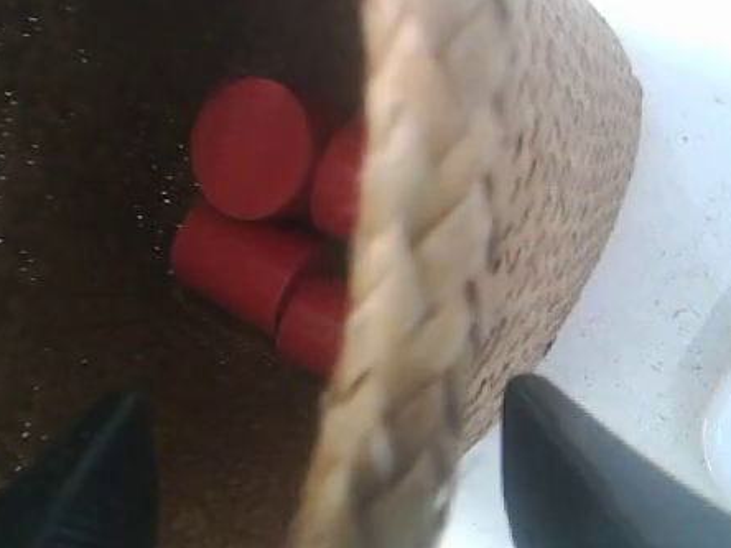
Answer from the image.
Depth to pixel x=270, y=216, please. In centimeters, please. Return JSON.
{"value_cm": 27.8}
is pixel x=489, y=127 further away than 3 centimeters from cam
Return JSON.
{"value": true}
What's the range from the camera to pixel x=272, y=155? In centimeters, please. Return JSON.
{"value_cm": 27.5}
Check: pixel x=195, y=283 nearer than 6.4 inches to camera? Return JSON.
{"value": false}
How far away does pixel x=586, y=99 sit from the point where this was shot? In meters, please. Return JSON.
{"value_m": 0.187}
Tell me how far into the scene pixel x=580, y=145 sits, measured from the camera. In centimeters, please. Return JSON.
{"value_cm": 18.5}
